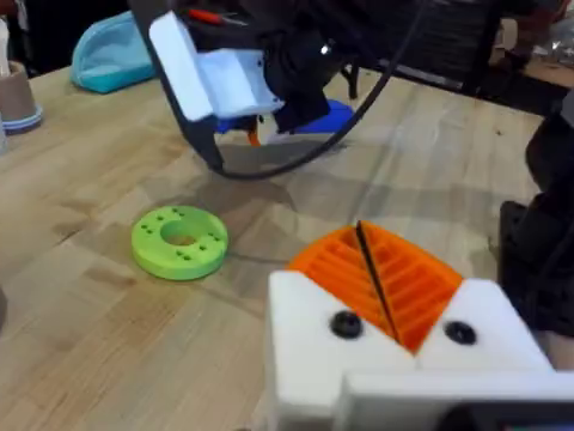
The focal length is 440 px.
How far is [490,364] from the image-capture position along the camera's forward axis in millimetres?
108

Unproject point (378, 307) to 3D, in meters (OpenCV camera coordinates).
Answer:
(0.027, 0.027, 0.133)

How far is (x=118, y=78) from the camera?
0.655 m

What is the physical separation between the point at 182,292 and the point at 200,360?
0.226 ft

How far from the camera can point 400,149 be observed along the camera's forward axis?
0.661 meters

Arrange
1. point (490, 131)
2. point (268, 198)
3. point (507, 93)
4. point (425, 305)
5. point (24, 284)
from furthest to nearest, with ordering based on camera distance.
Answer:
1. point (507, 93)
2. point (490, 131)
3. point (268, 198)
4. point (24, 284)
5. point (425, 305)

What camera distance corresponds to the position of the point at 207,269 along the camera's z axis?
1.245 feet

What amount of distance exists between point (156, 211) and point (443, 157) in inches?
17.31

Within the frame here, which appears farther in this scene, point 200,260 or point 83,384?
point 200,260

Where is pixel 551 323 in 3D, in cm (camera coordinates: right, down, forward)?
(22.8, 9.4, 39.9)

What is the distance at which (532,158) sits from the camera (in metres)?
0.412

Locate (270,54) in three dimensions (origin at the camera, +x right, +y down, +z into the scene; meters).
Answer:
(-0.015, -0.143, 0.390)

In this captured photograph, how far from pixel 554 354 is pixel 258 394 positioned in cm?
25.1

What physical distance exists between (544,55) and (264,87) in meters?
1.583

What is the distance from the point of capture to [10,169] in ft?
1.503

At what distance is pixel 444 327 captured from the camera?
0.118m

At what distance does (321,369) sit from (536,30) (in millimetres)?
1870

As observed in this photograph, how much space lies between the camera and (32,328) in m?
0.310

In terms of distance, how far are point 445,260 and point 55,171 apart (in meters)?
0.433

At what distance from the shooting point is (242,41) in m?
0.792

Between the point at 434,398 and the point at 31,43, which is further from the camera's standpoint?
the point at 31,43

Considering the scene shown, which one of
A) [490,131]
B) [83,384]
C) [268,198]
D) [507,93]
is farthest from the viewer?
[507,93]
